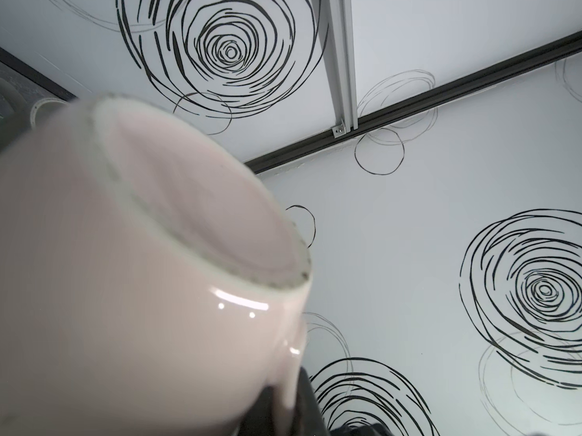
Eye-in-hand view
(1) Find the depth of the surface at <25, 66>. Give it in cm. A rough figure will do. Reply in plain English.
Solution: About 36 centimetres.
(2) Find the depth of the surface at <43, 34>. Give it in cm. A rough figure will do. Reply in plain English.
Solution: About 34 centimetres.
(3) Find the depth of the surface at <457, 363>. Give it in cm. A rough figure will do. Reply in plain English.
Solution: About 54 centimetres.
